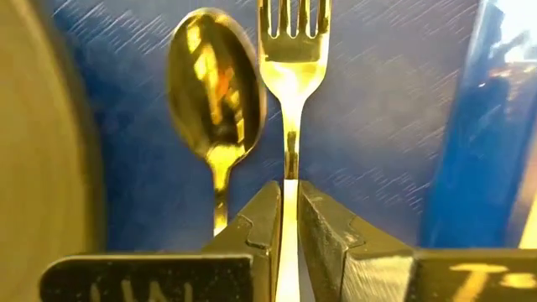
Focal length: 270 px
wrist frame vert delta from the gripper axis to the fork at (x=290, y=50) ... Up 5.5 centimetres.
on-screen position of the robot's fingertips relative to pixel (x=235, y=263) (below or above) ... Above.
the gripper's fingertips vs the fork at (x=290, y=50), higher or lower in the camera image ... Lower.
